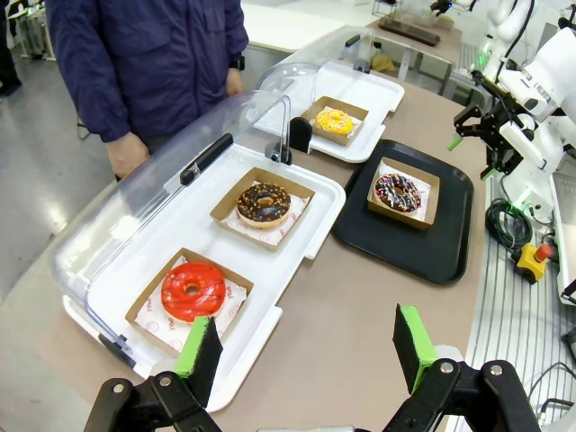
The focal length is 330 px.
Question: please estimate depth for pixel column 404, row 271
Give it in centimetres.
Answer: 52.4 cm.

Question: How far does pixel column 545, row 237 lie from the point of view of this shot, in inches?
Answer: 30.9 in.

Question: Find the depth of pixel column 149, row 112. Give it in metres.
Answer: 0.624 m.

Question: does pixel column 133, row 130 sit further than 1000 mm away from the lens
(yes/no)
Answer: No.

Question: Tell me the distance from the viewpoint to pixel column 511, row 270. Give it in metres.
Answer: 0.704 m.

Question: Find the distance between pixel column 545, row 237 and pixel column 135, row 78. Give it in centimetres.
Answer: 117.4 cm.

